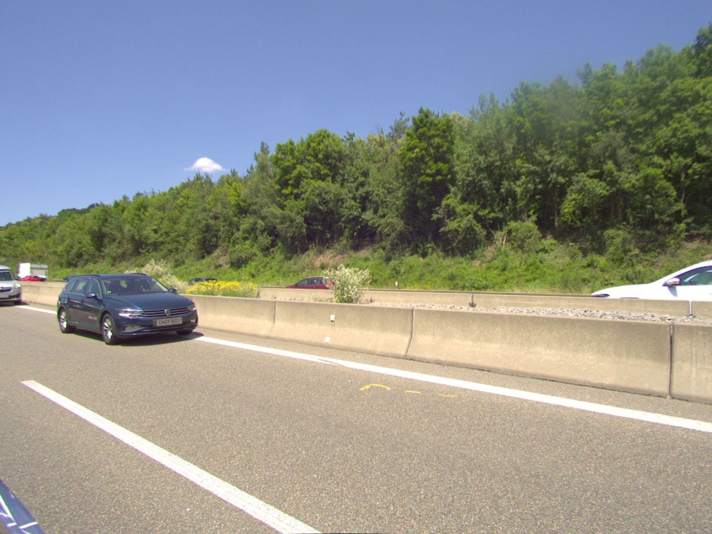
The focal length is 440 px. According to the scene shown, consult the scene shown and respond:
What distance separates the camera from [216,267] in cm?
6021

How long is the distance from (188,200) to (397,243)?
154 feet

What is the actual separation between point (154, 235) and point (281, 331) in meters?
71.4

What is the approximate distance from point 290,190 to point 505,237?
26580mm

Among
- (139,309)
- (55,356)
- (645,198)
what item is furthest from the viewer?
(645,198)

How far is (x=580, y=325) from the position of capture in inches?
226

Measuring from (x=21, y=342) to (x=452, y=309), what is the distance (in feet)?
30.2

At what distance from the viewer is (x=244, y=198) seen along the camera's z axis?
57190 millimetres

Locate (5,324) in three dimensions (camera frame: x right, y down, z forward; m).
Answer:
(-10.40, 1.65, 12.89)

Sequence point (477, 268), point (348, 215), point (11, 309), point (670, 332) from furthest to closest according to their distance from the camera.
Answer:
1. point (348, 215)
2. point (477, 268)
3. point (11, 309)
4. point (670, 332)

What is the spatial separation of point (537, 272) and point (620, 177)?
8.06 metres

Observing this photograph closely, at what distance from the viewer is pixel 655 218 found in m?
33.1

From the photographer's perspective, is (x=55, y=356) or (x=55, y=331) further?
(x=55, y=331)

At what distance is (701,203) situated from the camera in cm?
2968

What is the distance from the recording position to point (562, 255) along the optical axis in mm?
33712

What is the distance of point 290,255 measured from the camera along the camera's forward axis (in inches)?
2009

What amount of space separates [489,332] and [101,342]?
7.85 metres

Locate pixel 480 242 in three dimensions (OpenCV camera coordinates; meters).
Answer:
(10.64, -2.06, 38.14)

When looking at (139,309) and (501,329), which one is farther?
(139,309)

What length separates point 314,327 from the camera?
344 inches

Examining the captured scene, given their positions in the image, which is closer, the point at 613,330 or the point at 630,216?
the point at 613,330

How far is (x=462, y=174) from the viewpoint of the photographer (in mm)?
38013

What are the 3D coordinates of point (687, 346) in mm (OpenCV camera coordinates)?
(3667, 853, 5022)
